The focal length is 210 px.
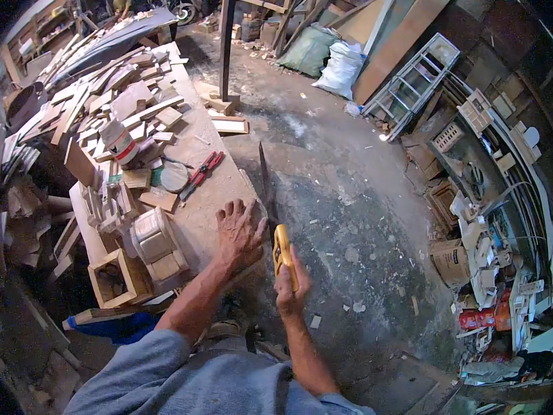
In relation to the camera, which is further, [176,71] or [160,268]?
[176,71]

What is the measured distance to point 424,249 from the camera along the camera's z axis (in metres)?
1.632

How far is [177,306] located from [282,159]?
59.57 inches

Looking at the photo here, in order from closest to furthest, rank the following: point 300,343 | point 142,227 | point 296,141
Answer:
point 300,343, point 142,227, point 296,141

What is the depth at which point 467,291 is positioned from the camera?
4.332ft

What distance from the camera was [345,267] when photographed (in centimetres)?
149.3

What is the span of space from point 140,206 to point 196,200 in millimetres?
160

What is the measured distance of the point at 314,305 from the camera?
53.40 inches

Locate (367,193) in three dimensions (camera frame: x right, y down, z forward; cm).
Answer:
(81.0, -13.0, 177.3)

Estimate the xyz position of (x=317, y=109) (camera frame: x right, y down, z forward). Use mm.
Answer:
(422, -1031, 2031)

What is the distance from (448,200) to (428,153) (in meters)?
0.529

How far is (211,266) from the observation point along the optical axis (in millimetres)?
416

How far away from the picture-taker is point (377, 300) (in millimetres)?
1392

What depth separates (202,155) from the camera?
1.916 ft

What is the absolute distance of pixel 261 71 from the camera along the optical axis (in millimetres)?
2122

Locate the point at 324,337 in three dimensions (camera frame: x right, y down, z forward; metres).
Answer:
(0.334, 0.917, 1.267)

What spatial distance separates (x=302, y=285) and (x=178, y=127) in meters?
0.583

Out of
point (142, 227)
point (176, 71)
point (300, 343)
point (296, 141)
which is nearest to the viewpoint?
point (300, 343)

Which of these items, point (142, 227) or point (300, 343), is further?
point (142, 227)

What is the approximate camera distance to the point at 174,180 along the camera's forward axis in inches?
20.14

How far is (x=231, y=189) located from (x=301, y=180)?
1.175m

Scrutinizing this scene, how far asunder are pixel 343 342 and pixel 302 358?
1225 mm
